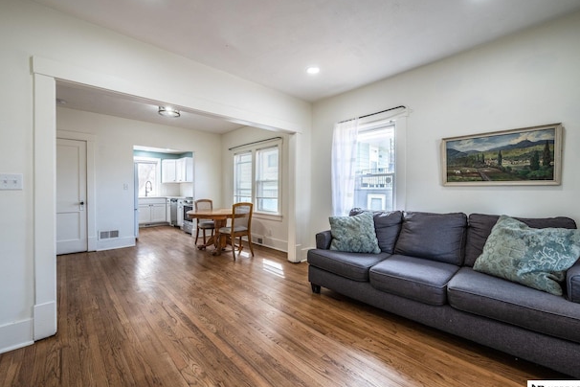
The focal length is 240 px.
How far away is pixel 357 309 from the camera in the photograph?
246 cm

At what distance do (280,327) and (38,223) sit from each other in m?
2.15

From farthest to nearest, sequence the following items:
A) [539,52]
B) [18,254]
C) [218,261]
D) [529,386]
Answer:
[218,261] → [539,52] → [18,254] → [529,386]

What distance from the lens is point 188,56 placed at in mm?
2759

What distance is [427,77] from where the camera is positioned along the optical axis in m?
2.89

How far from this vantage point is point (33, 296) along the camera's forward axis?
1.92 meters

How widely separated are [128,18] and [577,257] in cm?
400

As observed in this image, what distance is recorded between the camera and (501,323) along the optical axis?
1.66 m

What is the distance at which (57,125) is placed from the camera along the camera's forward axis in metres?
4.27

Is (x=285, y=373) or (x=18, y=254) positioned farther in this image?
(x=18, y=254)

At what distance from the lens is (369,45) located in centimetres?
251

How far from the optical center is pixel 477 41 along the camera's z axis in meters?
2.45

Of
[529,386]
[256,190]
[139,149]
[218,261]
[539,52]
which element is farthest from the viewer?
[139,149]

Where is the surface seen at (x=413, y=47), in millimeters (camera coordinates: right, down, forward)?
(1296, -1526, 2538)

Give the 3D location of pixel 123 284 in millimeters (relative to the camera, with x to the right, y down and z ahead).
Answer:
(-2085, 1137, 3031)

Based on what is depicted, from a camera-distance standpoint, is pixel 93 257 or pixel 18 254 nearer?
pixel 18 254

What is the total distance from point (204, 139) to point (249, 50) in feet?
13.3

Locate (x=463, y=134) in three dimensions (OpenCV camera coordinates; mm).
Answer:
(1889, -639, 2638)

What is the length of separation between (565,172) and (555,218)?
16.6 inches

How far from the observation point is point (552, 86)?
2.16 metres

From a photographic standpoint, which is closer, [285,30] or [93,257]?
[285,30]

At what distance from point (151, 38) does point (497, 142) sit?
3.65 metres

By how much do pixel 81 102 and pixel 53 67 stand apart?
8.52 feet
